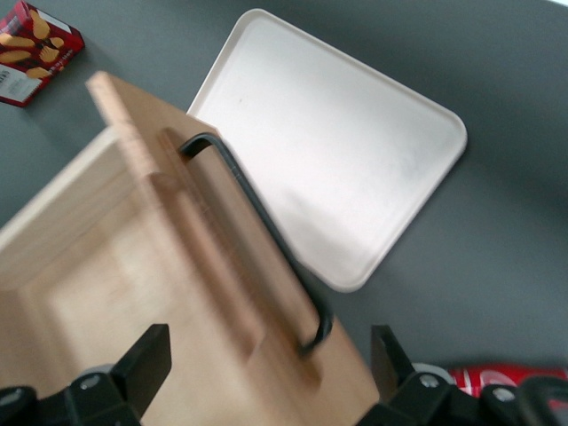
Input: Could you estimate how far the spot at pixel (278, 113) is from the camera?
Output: 51.3 centimetres
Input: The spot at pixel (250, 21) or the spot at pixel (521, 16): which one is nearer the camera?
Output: the spot at pixel (521, 16)
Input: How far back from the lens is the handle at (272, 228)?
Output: 21.1 centimetres
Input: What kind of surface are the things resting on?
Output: They are on a plain, dark grey surface.
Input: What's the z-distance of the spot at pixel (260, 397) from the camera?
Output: 16.7 centimetres
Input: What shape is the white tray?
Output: It is a rectangle with rounded corners.
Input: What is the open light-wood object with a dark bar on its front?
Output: It looks like a wooden drawer with a dark handle.
